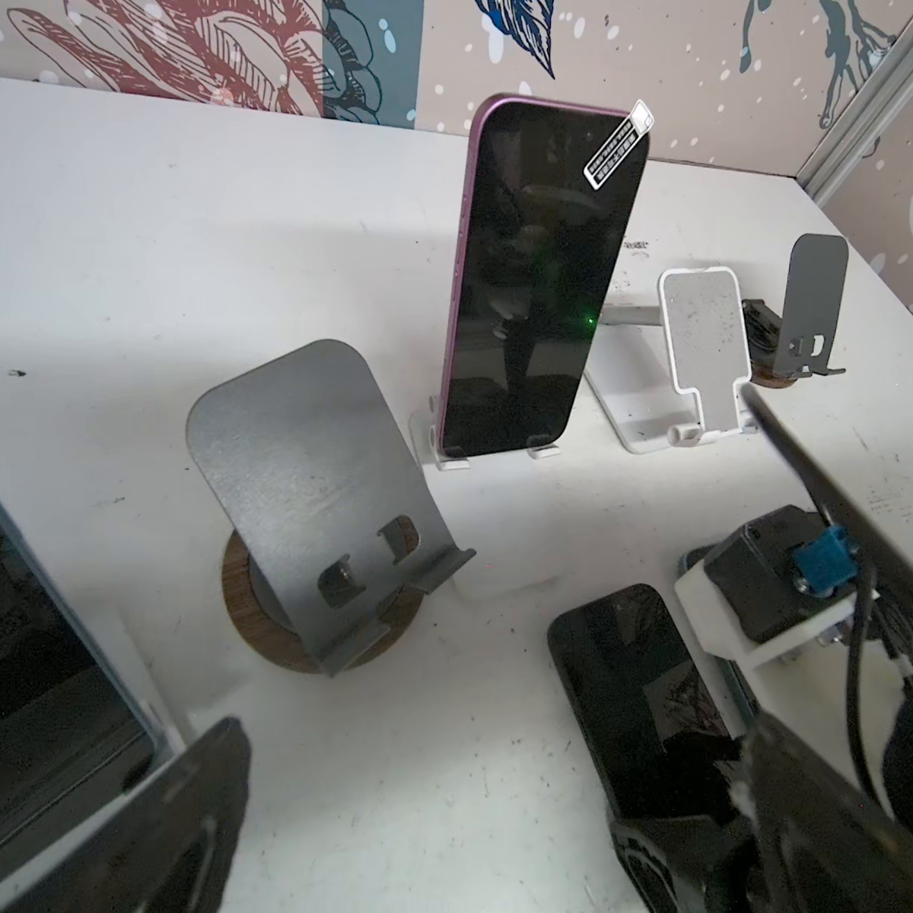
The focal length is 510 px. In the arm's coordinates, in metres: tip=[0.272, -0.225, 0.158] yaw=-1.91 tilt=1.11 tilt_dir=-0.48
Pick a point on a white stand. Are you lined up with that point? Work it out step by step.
White stand: pixel (489, 492)
Spot straight below the gripper: (384, 798)
Gap right in the picture ≈ 0.042 m
Gap up in the picture ≈ 0.137 m
Picture right, in the arm's axes = (cos(yaw), sin(yaw)) = (cos(-1.91), sin(-1.91)) = (-0.333, -0.943)
Picture up, in the arm's axes = (-sin(yaw), cos(yaw)) = (0.943, -0.333)
Move = gap right × picture right + gap up × picture up = 0.042 × (-0.333, -0.943) + 0.137 × (0.943, -0.333) = (0.115, -0.085) m
Target = tip + move = (0.272, -0.225) + (0.115, -0.085) = (0.387, -0.310) m
Distance to move = √(0.115² + (-0.085)²) = 0.143 m
Lined up (within 0.02 m)? 0.143 ≥ 0.02, so no
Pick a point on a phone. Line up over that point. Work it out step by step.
Phone: pixel (539, 239)
Spot straight below the gripper: (384, 798)
Gap right in the picture ≈ 0.022 m
Gap up in the picture ≈ 0.165 m
Picture right, in the arm's axes = (cos(yaw), sin(yaw)) = (cos(-1.91), sin(-1.91)) = (-0.333, -0.943)
Picture up, in the arm's axes = (-sin(yaw), cos(yaw)) = (0.943, -0.333)
Move = gap right × picture right + gap up × picture up = 0.022 × (-0.333, -0.943) + 0.165 × (0.943, -0.333) = (0.148, -0.076) m
Target = tip + move = (0.272, -0.225) + (0.148, -0.076) = (0.420, -0.301) m
Distance to move = √(0.148² + (-0.076)²) = 0.166 m
Lined up before the move (within 0.02 m)? 0.166 ≥ 0.02, so no
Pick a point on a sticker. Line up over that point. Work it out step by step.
Sticker: pixel (636, 125)
Spot straight below the gripper: (384, 798)
Gap right in the picture ≈ 0.046 m
Gap up in the picture ≈ 0.185 m
Picture right, in the arm's axes = (cos(yaw), sin(yaw)) = (cos(-1.91), sin(-1.91)) = (-0.333, -0.943)
Picture up, in the arm's axes = (-sin(yaw), cos(yaw)) = (0.943, -0.333)
Move = gap right × picture right + gap up × picture up = 0.046 × (-0.333, -0.943) + 0.185 × (0.943, -0.333) = (0.159, -0.105) m
Target = tip + move = (0.272, -0.225) + (0.159, -0.105) = (0.431, -0.330) m
Distance to move = √(0.159² + (-0.105)²) = 0.191 m
Lined up before the move (within 0.02 m)? 0.191 ≥ 0.02, so no
